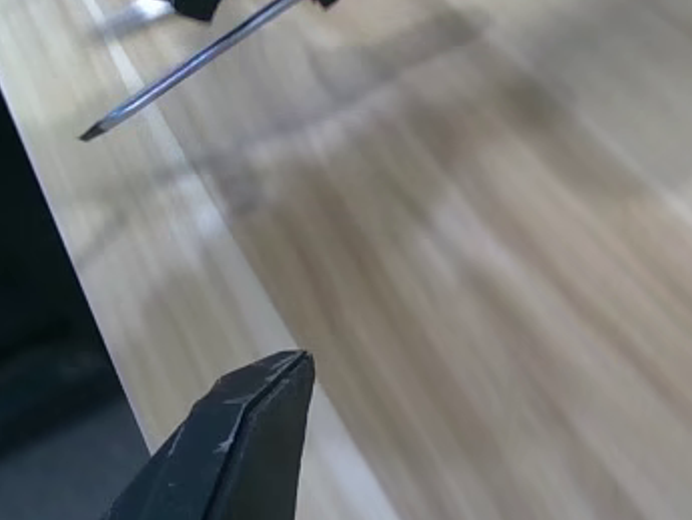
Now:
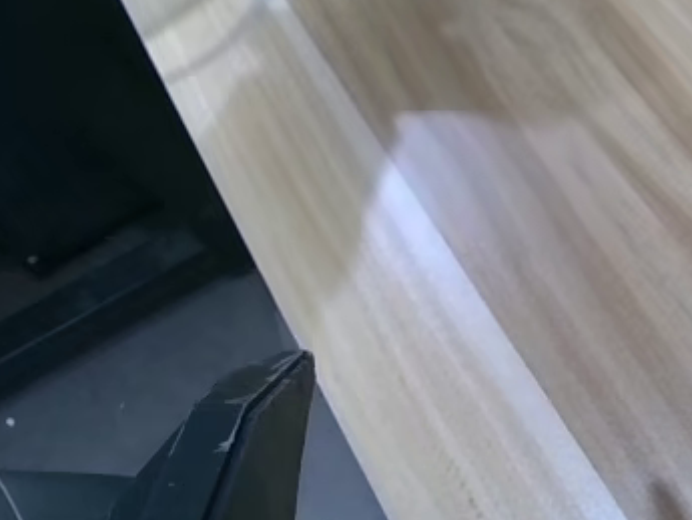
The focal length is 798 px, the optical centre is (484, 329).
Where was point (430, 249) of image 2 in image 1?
[250, 300]
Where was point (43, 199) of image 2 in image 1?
out of view
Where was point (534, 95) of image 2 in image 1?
[358, 176]
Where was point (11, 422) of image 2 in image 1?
out of view
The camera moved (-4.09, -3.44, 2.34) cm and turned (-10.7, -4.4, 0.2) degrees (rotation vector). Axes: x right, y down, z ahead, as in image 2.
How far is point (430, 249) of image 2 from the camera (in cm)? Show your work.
In image 1: (250, 300)
Lens distortion: small
Without the rotation = (250, 300) rotated by (10.7, 4.4, -0.2) degrees = (310, 151)
Disparity in x = 310 − 430 = -120 px
Pixels from centre = 310 − 484 = -174 px
Depth = (focal length × move right − pixels from centre × move ahead) / disparity = (798 × (-4.09) − (-174) × 2.34) / (-120) = (-3263.82 − (-407.16)) / (-120) = -2856.66 / (-120) = 23.8 cm
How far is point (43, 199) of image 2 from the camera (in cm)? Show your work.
In image 1: out of view, so can't triangulate
Estimated depth ≈ 86.7 cm
